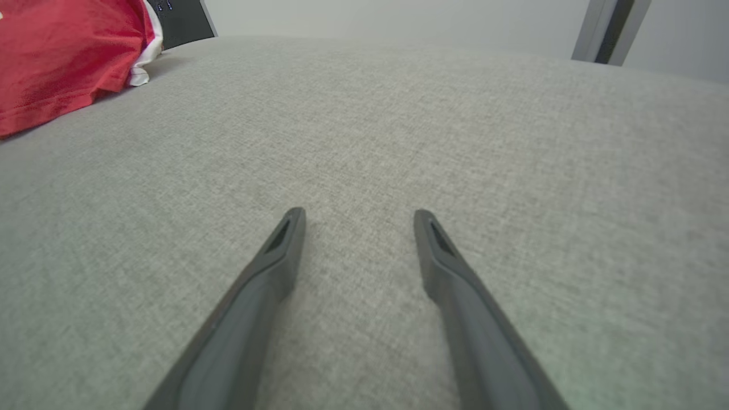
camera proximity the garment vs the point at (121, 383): point at (121, 383)
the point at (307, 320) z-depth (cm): 8.0
